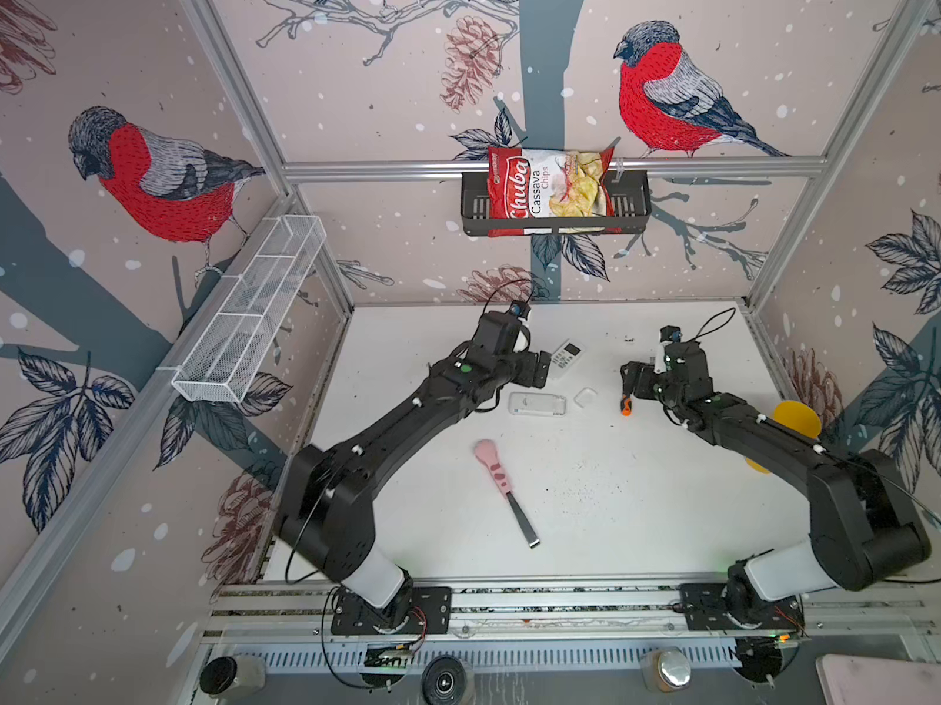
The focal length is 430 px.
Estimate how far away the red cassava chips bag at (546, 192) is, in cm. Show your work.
True span ≈ 25.0 cm
Edge pixels: (486, 192), (606, 192)
Apparent span = 606 − 486 = 120 px
Depth = focal length × true span ÷ apparent span = 430 × 25.0 ÷ 120 = 89.6 cm
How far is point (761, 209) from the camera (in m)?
1.051
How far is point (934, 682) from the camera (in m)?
0.663
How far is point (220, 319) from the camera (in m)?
0.731
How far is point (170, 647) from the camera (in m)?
0.672
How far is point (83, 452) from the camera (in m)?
0.549
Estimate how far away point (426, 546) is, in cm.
83.6
